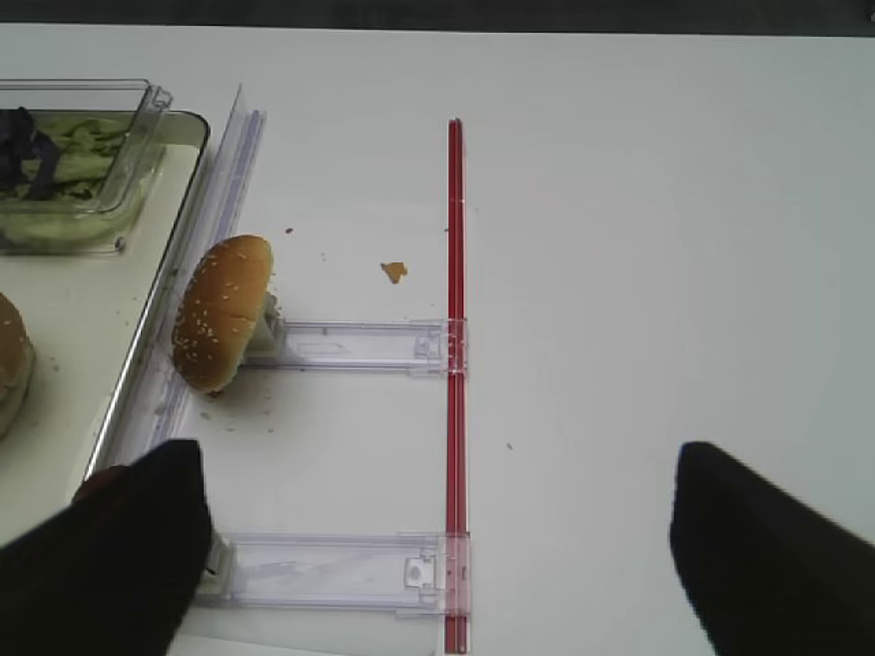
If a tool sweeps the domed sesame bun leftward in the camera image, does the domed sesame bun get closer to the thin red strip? no
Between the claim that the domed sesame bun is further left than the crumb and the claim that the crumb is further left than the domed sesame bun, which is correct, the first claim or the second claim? the first claim
